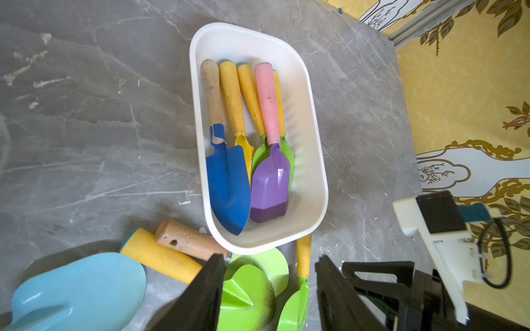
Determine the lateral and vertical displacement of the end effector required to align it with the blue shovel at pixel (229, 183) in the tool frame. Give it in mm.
left by 42 millimetres and down by 31 millimetres
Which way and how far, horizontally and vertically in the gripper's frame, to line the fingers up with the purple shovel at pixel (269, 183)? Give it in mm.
right by 6 millimetres and down by 46 millimetres
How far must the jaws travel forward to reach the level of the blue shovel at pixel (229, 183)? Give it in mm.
~119 millimetres
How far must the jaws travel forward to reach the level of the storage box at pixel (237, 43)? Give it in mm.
~216 millimetres
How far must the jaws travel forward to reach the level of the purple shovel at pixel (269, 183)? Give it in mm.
~141 millimetres
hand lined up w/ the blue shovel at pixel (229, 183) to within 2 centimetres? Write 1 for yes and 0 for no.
0
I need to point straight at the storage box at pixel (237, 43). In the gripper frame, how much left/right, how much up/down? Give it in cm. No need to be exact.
left by 4 centimetres and up by 11 centimetres
